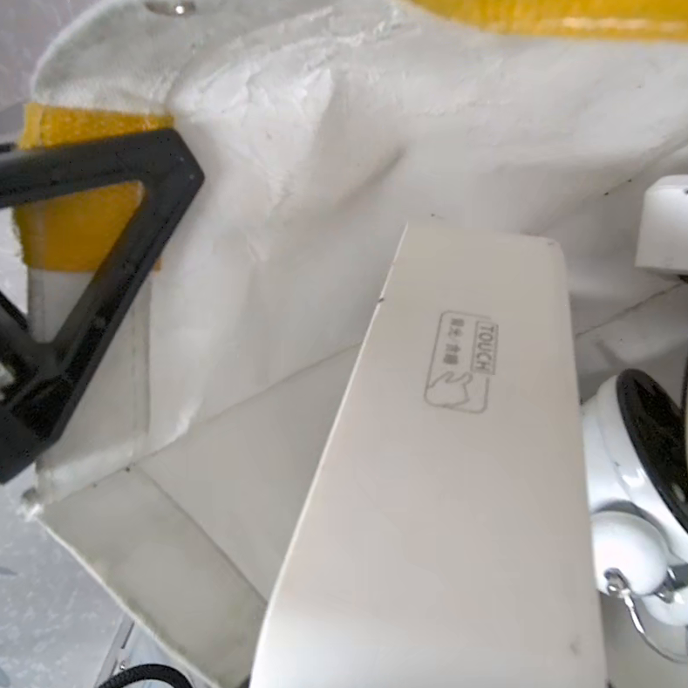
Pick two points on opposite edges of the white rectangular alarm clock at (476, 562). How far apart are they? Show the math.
True size ~ 4.4 cm
Endpoints: (291, 539), (594, 577)
Size in the image = sqrt((594 - 291)**2 + (577 - 539)**2) = 305 px
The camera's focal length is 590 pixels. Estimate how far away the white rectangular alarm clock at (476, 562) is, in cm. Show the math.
Depth = focal length * true size / size in the image = 590 * 4.4 / 305 = 8.5 cm
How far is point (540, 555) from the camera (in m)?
0.086
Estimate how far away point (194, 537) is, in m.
0.180
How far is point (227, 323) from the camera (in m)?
0.185
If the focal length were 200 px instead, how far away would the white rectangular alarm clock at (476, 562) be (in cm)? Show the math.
Depth = focal length * true size / size in the image = 200 * 4.4 / 305 = 2.9 cm
